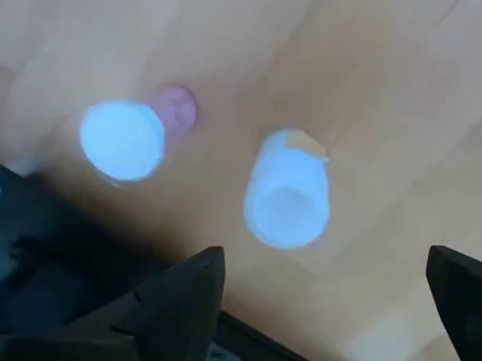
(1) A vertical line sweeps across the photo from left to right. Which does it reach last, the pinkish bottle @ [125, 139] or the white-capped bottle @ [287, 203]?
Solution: the white-capped bottle
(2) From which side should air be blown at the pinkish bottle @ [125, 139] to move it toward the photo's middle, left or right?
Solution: left
